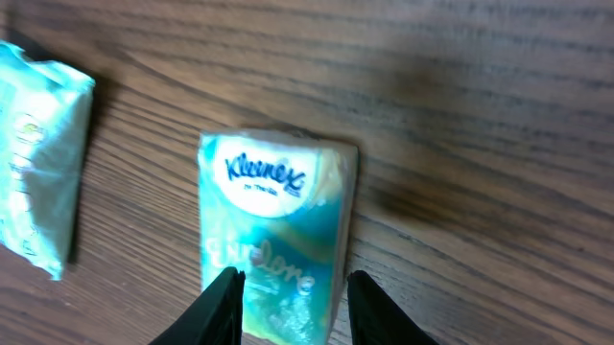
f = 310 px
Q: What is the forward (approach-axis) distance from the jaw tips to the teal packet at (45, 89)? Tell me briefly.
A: The teal packet at (45, 89): 2.1in.
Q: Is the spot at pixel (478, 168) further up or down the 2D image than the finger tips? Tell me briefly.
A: The spot at pixel (478, 168) is further up in the 2D image.
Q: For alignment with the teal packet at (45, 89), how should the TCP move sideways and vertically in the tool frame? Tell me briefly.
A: Approximately 4.1in left and 1.9in up.
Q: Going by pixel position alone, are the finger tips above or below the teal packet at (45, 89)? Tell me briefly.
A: The finger tips appear below the teal packet at (45, 89) in the image.
